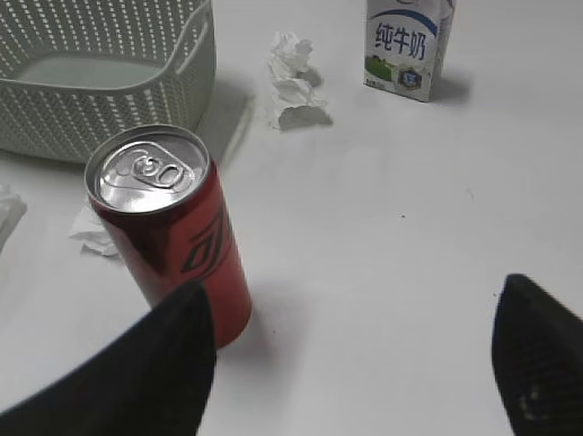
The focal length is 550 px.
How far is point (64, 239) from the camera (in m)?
0.406
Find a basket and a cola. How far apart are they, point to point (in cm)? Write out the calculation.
Basket: pixel (114, 117), depth ≈ 37.0 cm
Cola: pixel (170, 231), depth ≈ 24.5 cm
Offset across the image ≈ 10.7 cm
Depth offset = 37.0 - 24.5 = 12.5 cm
Distance = √(offset across the image² + depth offset²) = √(10.7² + 12.5²) = 16.5 cm
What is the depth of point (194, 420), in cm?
10.7
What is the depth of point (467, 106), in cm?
48.8
